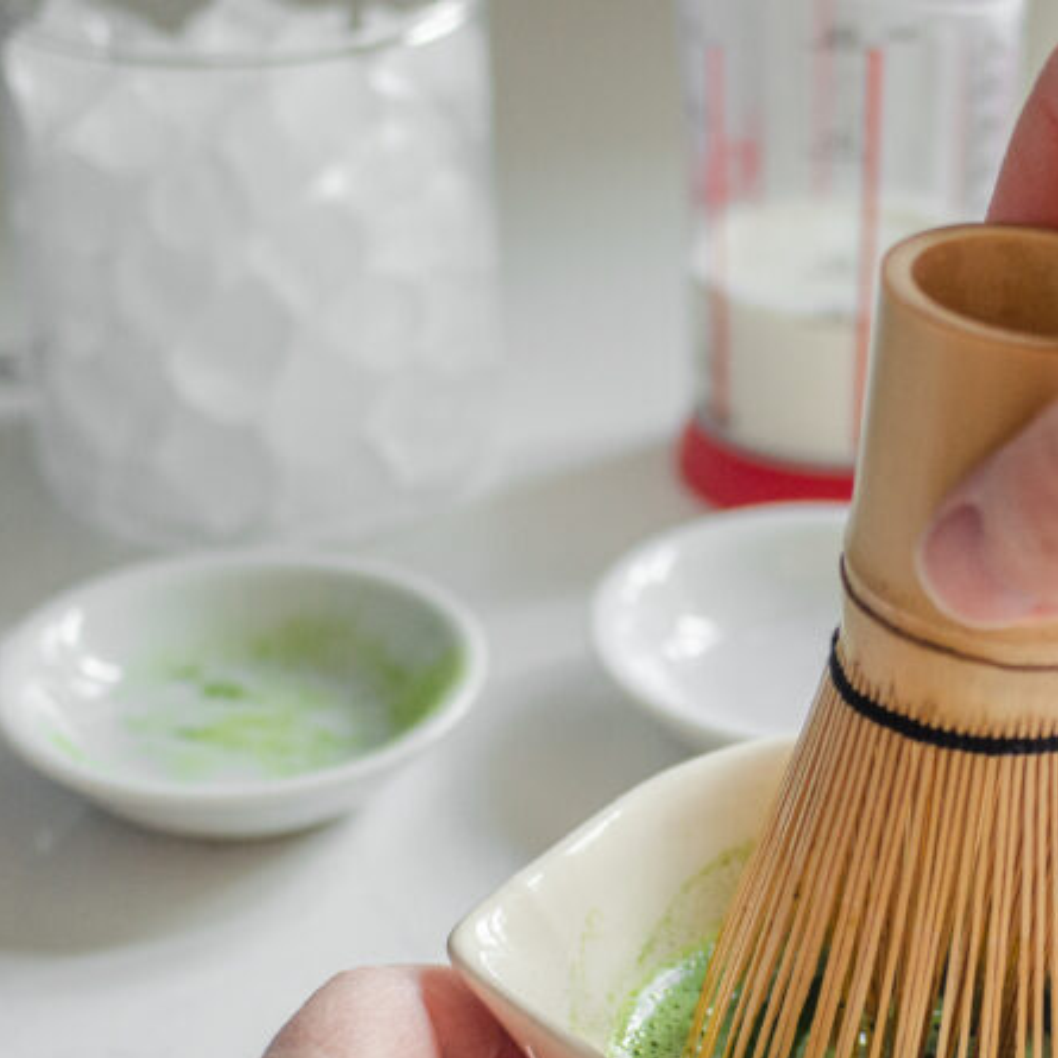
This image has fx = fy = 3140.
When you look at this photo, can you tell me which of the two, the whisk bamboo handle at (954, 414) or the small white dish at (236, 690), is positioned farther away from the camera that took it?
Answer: small white dish
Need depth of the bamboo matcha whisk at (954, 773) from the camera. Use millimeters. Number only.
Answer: 325
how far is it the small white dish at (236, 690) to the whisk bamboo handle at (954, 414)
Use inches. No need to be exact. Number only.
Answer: 8
